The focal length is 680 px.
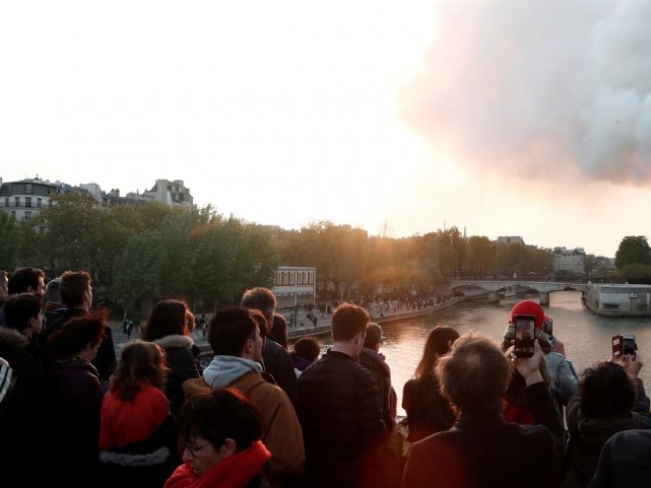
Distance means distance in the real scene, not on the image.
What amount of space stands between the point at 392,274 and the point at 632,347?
58.2 m

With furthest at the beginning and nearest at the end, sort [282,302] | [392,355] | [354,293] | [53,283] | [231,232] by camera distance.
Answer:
1. [354,293]
2. [282,302]
3. [231,232]
4. [392,355]
5. [53,283]

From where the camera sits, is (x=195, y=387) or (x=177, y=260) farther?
(x=177, y=260)

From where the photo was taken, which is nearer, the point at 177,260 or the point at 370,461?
the point at 370,461

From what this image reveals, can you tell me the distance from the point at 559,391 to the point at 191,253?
111 feet

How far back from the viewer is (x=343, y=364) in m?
3.47

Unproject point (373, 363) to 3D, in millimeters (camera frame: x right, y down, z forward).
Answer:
(304, 758, 4315)

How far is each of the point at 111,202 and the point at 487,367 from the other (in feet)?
249

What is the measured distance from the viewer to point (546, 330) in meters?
4.01

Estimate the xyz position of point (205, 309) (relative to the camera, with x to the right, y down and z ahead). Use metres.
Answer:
(-7.43, 4.12, 43.31)

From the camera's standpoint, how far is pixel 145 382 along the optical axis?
324 cm

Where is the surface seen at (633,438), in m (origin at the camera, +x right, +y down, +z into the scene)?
(1.01, 0.64, 2.19)

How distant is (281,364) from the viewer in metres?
3.84

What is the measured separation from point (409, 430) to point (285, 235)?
59.0 meters

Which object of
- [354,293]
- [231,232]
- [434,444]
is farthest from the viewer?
[354,293]

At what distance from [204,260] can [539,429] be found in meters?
35.0

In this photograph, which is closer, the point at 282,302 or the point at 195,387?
the point at 195,387

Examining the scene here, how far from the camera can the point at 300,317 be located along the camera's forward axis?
149ft

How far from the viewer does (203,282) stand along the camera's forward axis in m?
36.9

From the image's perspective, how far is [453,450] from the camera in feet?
7.55

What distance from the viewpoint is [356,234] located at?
59330mm

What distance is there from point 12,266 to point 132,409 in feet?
127

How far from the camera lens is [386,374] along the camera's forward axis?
14.5 ft
